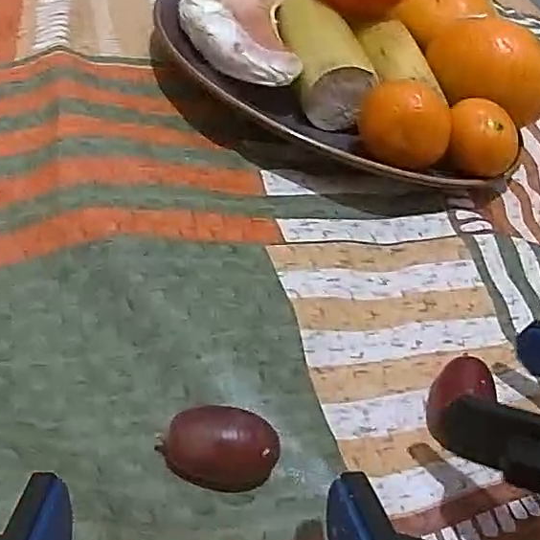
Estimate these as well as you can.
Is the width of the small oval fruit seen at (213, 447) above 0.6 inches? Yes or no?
yes
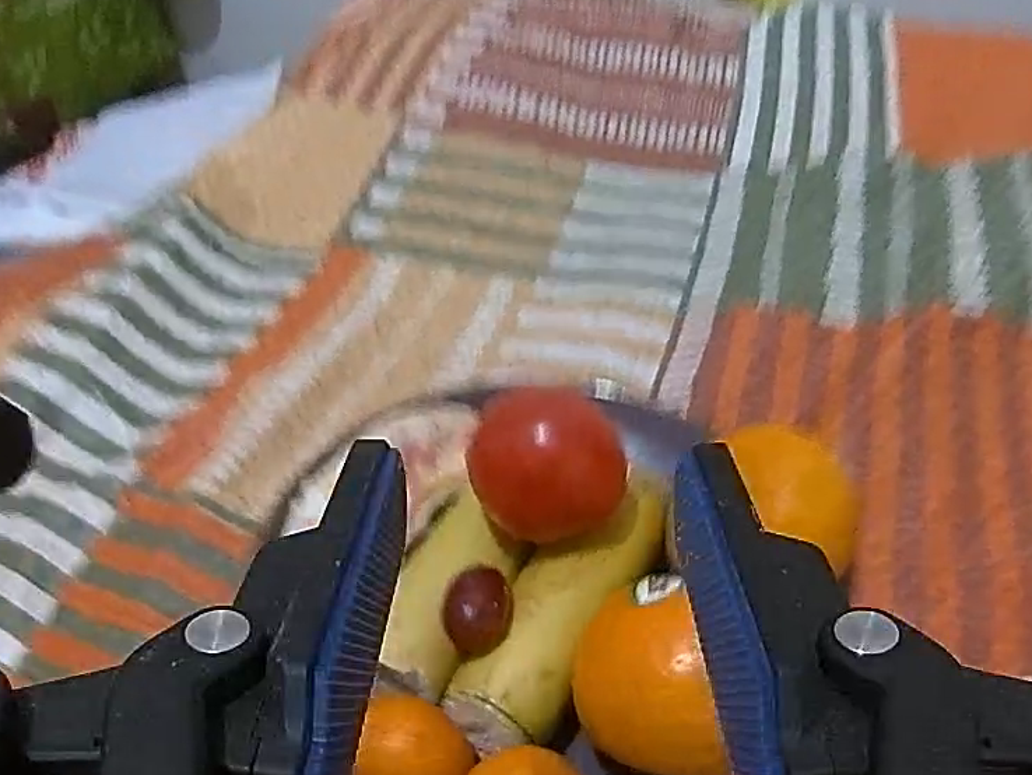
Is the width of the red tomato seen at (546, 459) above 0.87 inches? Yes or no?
yes
